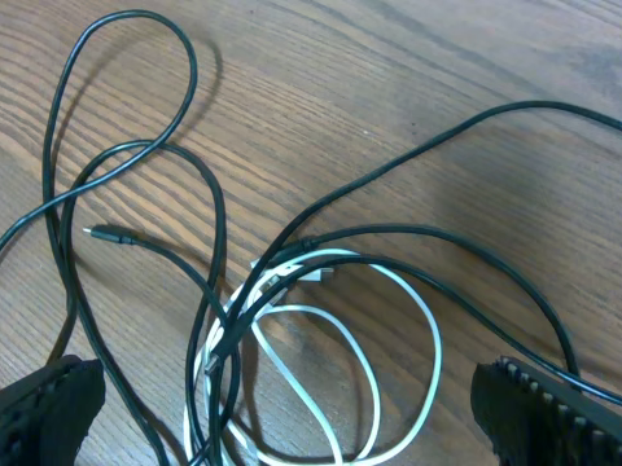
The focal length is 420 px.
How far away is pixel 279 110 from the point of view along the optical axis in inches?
10.94

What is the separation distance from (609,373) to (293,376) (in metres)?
0.156

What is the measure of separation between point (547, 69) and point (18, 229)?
0.355 meters

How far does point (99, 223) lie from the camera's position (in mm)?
256

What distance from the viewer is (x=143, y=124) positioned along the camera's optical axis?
28.0 cm

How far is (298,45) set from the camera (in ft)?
0.972

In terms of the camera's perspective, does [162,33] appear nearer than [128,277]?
No

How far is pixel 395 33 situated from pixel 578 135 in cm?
13.5

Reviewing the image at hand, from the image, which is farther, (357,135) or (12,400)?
(357,135)

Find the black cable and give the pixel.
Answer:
(219, 216)

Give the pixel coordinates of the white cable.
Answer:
(438, 350)

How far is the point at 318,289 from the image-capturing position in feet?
0.768

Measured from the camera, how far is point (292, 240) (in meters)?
0.244

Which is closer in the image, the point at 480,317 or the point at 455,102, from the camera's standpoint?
the point at 480,317

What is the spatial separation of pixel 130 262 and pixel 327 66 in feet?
0.597

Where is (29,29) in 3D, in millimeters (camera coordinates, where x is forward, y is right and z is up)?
(319, -223, 162)

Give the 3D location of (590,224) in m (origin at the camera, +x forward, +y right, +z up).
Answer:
(0.240, 0.155, 0.005)

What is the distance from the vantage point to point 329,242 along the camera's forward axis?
243 millimetres

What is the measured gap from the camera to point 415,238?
0.242 meters
